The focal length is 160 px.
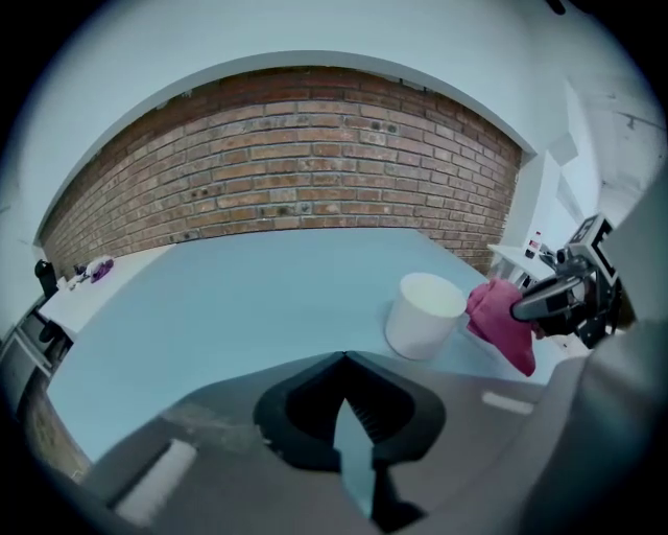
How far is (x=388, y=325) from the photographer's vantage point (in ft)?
0.69

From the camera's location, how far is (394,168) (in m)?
0.56

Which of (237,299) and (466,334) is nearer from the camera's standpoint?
(466,334)

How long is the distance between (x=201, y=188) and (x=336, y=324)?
725 mm

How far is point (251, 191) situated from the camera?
20.79 inches

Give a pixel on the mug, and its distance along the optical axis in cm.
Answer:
[424, 312], 15.2 cm

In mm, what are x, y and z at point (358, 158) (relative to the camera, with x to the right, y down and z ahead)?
(82, -438, 524)

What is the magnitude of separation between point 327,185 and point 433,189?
49.3 cm

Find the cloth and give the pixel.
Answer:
(502, 320)

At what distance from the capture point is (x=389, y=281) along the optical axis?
0.34 m

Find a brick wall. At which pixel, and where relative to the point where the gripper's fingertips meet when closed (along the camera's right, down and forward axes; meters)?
[281,157], offset (-0.213, -0.477, 0.375)

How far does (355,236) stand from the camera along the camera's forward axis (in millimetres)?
573

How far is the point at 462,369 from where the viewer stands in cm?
16.4

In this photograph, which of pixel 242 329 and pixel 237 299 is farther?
pixel 237 299

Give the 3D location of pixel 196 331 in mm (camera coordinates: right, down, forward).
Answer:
(-233, 99, 201)

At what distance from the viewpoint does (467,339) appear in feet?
0.67

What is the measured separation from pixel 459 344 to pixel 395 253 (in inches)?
12.68

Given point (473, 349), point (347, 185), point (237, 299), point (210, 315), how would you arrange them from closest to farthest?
point (473, 349), point (210, 315), point (237, 299), point (347, 185)

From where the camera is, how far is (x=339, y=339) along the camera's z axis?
217 millimetres

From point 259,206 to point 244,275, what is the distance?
0.36 m
